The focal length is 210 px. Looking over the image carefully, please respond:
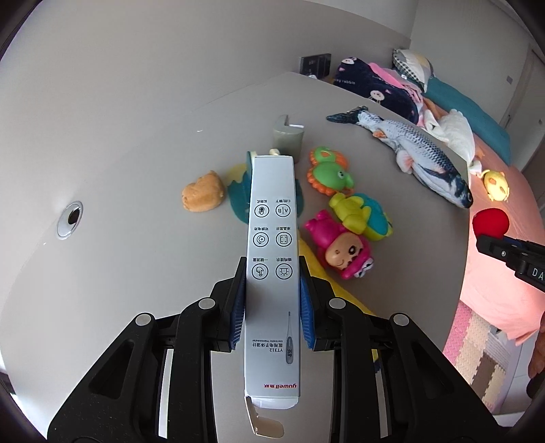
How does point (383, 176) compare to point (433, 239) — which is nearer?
point (433, 239)

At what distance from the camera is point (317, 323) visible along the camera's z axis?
7.1cm

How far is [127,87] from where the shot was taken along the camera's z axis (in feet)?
0.666

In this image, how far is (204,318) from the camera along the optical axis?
0.068 metres

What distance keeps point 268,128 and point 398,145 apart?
19.4cm

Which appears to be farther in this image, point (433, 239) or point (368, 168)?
point (368, 168)

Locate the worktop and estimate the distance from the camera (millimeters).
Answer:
(135,239), 188 millimeters

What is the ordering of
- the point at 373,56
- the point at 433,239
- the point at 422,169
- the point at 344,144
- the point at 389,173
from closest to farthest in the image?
1. the point at 433,239
2. the point at 422,169
3. the point at 389,173
4. the point at 344,144
5. the point at 373,56

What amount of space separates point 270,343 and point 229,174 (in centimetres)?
19.5

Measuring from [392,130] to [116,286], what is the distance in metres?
0.395

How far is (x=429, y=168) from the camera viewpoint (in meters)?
0.215

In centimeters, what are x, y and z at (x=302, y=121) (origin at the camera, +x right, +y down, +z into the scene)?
(4.7, -15.3, 31.0)

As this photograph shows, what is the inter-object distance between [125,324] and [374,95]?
73.1 centimetres

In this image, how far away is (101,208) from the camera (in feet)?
0.679

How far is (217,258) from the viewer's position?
183 mm

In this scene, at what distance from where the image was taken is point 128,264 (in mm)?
172

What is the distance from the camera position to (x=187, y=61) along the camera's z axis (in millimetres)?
252

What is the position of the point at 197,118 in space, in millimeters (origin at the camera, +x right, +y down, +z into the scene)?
(-129, -167, 312)
